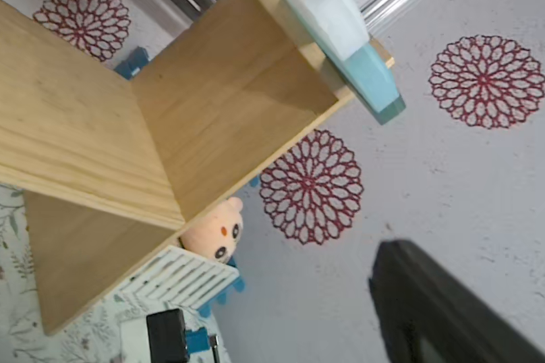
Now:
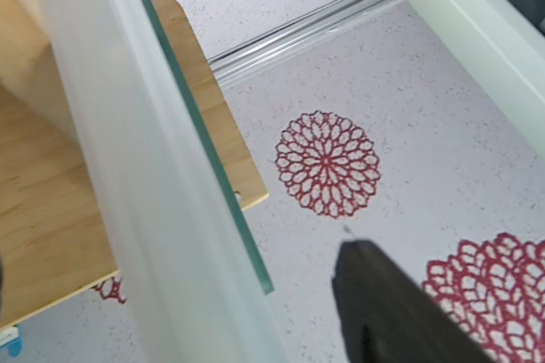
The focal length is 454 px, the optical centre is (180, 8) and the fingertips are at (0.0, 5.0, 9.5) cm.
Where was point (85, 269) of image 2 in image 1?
[275, 139]
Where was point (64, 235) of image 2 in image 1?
[254, 125]
